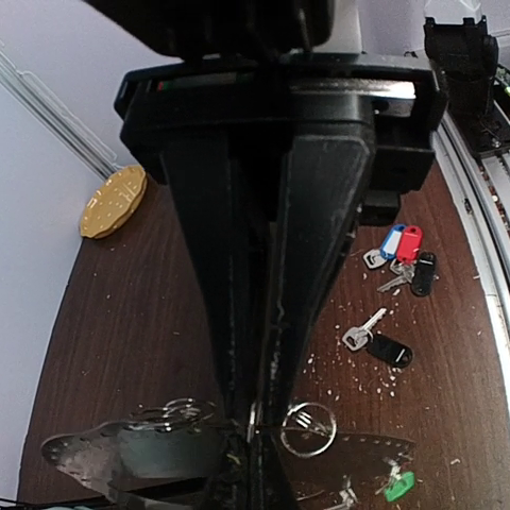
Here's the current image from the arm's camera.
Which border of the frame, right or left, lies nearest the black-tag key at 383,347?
right
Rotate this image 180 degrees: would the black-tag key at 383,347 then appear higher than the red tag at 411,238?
yes
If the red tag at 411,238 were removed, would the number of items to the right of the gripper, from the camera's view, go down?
yes
